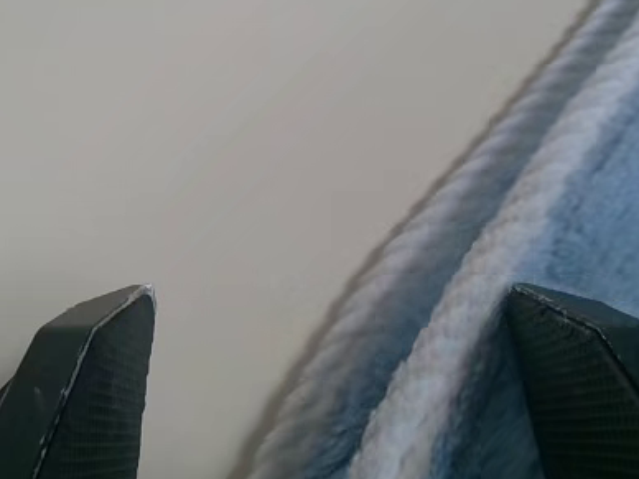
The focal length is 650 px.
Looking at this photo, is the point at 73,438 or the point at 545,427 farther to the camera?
the point at 545,427

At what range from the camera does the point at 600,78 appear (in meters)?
0.125

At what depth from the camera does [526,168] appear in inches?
4.54

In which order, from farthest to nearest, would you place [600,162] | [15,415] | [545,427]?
1. [600,162]
2. [545,427]
3. [15,415]

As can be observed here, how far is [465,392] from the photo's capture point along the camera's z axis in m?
0.092

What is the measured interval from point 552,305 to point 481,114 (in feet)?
0.172

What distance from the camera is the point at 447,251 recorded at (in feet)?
0.359

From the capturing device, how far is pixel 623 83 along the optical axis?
4.84 inches

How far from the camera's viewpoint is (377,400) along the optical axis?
94 millimetres

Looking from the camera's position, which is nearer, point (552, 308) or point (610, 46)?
point (552, 308)

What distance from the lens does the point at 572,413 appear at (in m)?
0.080

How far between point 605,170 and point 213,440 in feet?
0.260

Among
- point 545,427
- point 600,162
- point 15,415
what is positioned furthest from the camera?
point 600,162

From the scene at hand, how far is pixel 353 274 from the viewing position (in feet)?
0.356

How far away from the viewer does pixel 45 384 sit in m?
0.066

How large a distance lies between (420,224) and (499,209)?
13 mm

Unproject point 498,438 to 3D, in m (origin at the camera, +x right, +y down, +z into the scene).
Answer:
(0.025, 0.028, 0.091)

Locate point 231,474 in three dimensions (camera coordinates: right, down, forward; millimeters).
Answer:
(-12, 33, 89)

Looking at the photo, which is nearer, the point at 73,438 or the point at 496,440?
the point at 73,438

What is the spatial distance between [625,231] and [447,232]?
0.095ft

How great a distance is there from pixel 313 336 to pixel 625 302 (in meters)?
0.050

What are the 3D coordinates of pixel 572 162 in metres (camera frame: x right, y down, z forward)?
(0.042, -0.013, 0.113)
